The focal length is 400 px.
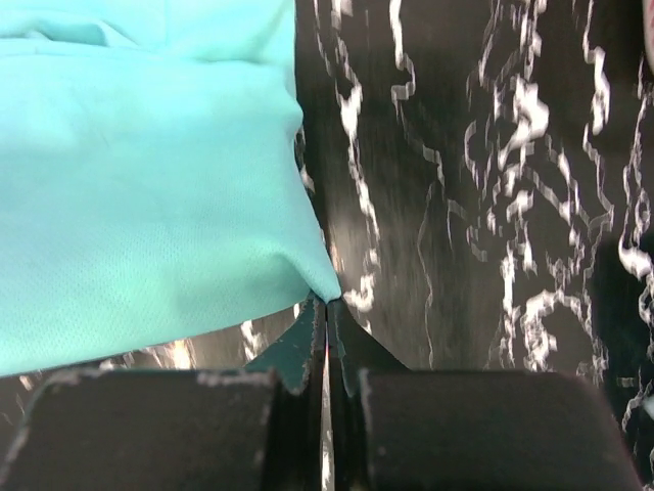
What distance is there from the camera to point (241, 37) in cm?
24.6

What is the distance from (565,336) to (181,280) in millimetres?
278

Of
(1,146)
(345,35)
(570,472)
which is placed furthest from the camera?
(345,35)

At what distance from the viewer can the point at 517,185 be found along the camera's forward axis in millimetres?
283

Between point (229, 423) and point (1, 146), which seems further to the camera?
point (1, 146)

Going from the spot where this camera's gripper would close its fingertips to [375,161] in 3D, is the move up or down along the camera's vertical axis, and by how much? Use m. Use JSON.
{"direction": "up", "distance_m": 0.080}

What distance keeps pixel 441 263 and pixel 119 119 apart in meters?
0.228

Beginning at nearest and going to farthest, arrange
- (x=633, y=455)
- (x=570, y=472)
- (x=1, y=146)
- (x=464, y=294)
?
(x=570, y=472) → (x=1, y=146) → (x=464, y=294) → (x=633, y=455)

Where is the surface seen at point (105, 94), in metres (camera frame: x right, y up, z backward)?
(-0.133, 0.092, -0.235)

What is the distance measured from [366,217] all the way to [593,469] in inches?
9.90

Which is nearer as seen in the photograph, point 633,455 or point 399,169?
point 399,169

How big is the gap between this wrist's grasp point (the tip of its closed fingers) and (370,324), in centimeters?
14.6

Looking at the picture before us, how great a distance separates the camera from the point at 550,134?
0.919 feet

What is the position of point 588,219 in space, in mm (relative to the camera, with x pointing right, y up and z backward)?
(188, 22, -290)

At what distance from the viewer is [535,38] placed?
27.1cm

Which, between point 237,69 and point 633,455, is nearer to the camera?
point 237,69

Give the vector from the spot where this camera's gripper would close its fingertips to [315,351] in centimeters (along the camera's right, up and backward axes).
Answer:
(-0.2, -0.4, 5.8)

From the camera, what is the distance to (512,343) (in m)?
0.298

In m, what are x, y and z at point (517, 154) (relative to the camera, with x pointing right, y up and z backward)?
(0.131, 0.067, -0.280)

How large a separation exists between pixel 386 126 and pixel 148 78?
15.2cm

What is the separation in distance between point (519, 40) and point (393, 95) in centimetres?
9.5

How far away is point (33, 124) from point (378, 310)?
0.241 metres

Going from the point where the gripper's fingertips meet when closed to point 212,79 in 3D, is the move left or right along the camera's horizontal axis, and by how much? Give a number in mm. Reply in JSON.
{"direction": "left", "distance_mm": 71}

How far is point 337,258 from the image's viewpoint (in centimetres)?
28.0

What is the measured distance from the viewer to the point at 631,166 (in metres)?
0.288

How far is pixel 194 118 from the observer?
0.783 feet

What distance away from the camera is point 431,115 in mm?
272
